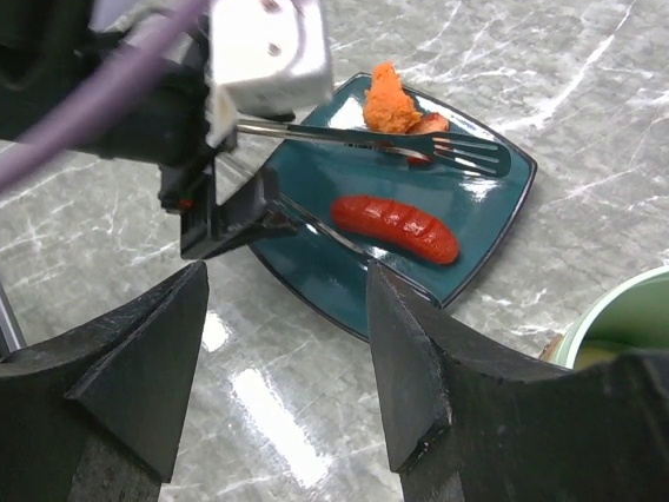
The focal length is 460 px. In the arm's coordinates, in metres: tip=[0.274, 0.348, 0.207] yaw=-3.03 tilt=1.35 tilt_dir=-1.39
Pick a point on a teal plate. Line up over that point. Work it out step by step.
Teal plate: at (478, 206)
Spot straight below the gripper: (382, 367)
Error right in the image: about 0.077 m
Error up in the image: about 0.103 m
Image right, in the arm's axes = (cos(yaw), sin(yaw)) = (cos(-3.03), sin(-3.03)) = (-0.994, -0.111)
Image up, in the arm's axes = (-sin(yaw), cos(yaw)) = (0.111, -0.994)
Move = error right * image right + error up * image up = 0.077 * (-0.994, -0.111) + 0.103 * (0.111, -0.994) = (-0.065, -0.111) m
Goal = tip + move = (0.274, 0.348) + (-0.065, -0.111) = (0.209, 0.237) m
Distance to move = sqrt((-0.065)^2 + (-0.111)^2) = 0.129 m
Lined up before moving (within 0.02 m)? 0.129 >= 0.02, so no
